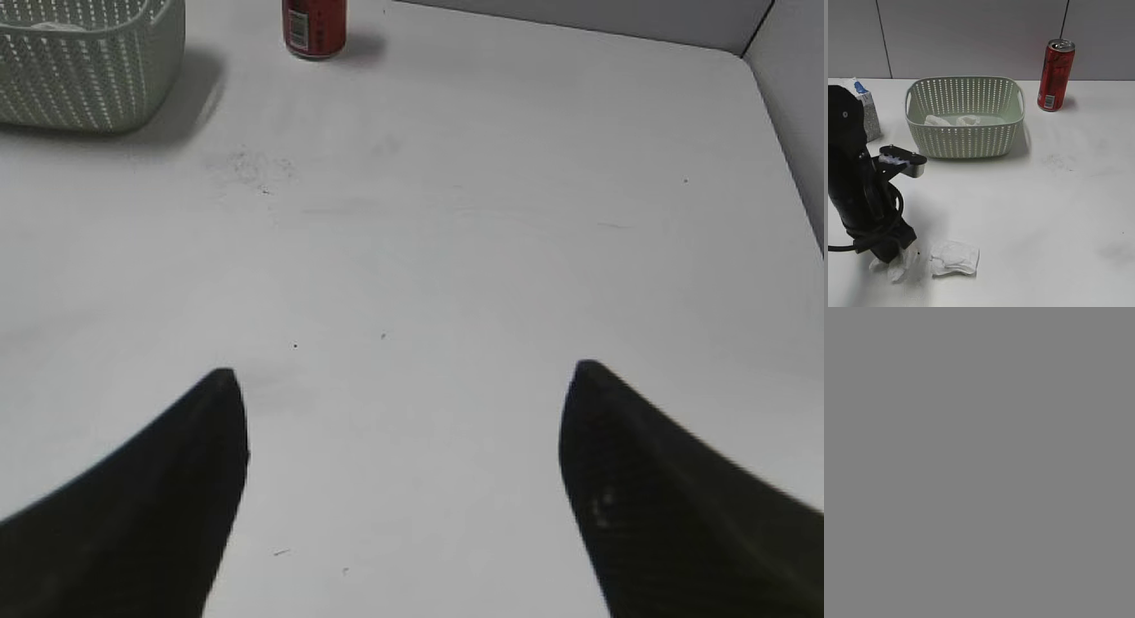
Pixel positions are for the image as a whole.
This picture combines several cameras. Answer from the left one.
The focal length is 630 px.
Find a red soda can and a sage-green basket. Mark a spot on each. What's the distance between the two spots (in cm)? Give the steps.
Red soda can: at (316, 26), depth ~ 52.3 cm
Sage-green basket: at (90, 77), depth ~ 41.7 cm
Offset across the image ~ 15.2 cm
Depth offset = 52.3 - 41.7 = 10.6 cm
Distance = sqrt(offset across the image**2 + depth offset**2) = sqrt(15.2**2 + 10.6**2) = 18.5 cm
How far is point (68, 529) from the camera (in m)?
0.070
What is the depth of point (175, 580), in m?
0.087
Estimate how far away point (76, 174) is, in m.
0.441
